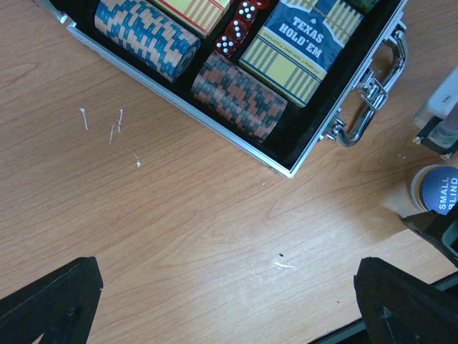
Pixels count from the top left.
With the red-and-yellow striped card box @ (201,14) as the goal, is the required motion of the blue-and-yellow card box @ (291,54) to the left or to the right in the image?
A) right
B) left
B
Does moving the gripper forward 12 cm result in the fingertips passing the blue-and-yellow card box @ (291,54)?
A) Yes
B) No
B
